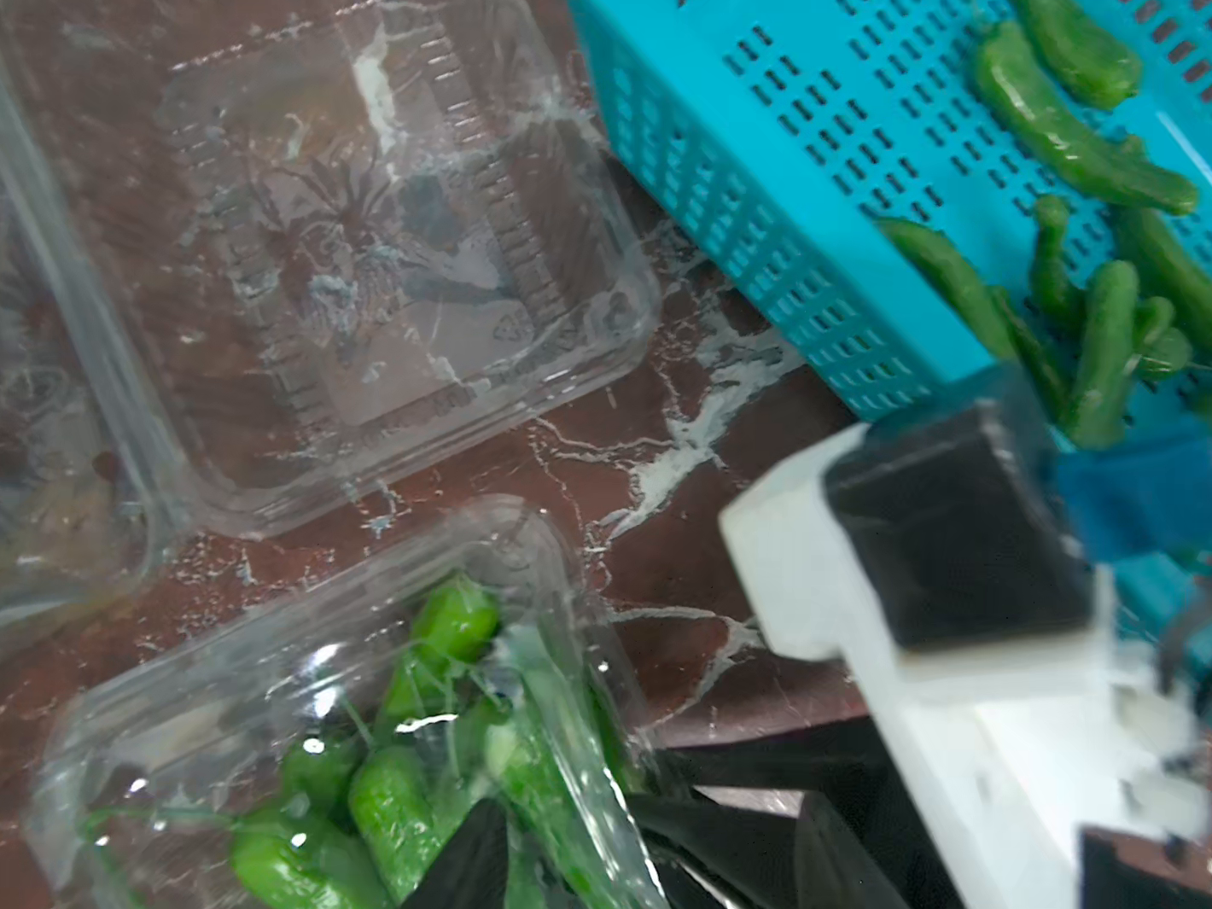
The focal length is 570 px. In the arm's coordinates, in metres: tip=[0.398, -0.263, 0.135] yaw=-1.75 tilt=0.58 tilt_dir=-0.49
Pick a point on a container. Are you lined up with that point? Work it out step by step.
Container: at (319, 201)
Where the gripper would land: (583, 668)
Error right in the picture ≈ -0.093 m
Error up in the picture ≈ 0.157 m
Picture right, in the arm's axes = (cos(yaw), sin(yaw)) = (cos(-1.75), sin(-1.75)) = (-0.178, -0.984)
Picture up, in the arm's axes = (-sin(yaw), cos(yaw)) = (0.984, -0.178)
Move = error right × picture right + error up × picture up = -0.093 × (-0.178, -0.984) + 0.157 × (0.984, -0.178) = (0.171, 0.064) m
Target = tip + move = (0.398, -0.263) + (0.171, 0.064) = (0.569, -0.199) m
Distance to move = √(0.171² + 0.064²) = 0.183 m
Lined up (within 0.02 m)? 0.183 ≥ 0.02, so no
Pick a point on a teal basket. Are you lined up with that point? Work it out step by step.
Teal basket: at (837, 61)
Where the gripper would land: (583, 668)
Error right in the picture ≈ 0.102 m
Error up in the picture ≈ 0.225 m
Picture right, in the arm's axes = (cos(yaw), sin(yaw)) = (cos(-1.75), sin(-1.75)) = (-0.178, -0.984)
Picture up, in the arm's axes = (-sin(yaw), cos(yaw)) = (0.984, -0.178)
Move = error right × picture right + error up × picture up = 0.102 × (-0.178, -0.984) + 0.225 × (0.984, -0.178) = (0.203, -0.140) m
Target = tip + move = (0.398, -0.263) + (0.203, -0.140) = (0.601, -0.403) m
Distance to move = √(0.203² + (-0.140)²) = 0.247 m
Lined up (within 0.02 m)? 0.247 ≥ 0.02, so no
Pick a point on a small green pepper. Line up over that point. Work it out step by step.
Small green pepper: at (1087, 161)
Where the gripper would land: (583, 668)
Error right in the picture ≈ 0.203 m
Error up in the picture ≈ 0.187 m
Picture right, in the arm's axes = (cos(yaw), sin(yaw)) = (cos(-1.75), sin(-1.75)) = (-0.178, -0.984)
Picture up, in the arm's axes = (-sin(yaw), cos(yaw)) = (0.984, -0.178)
Move = error right × picture right + error up × picture up = 0.203 × (-0.178, -0.984) + 0.187 × (0.984, -0.178) = (0.148, -0.233) m
Target = tip + move = (0.398, -0.263) + (0.148, -0.233) = (0.546, -0.496) m
Distance to move = √(0.148² + (-0.233)²) = 0.276 m
Lined up before moving (within 0.02 m)? 0.276 ≥ 0.02, so no
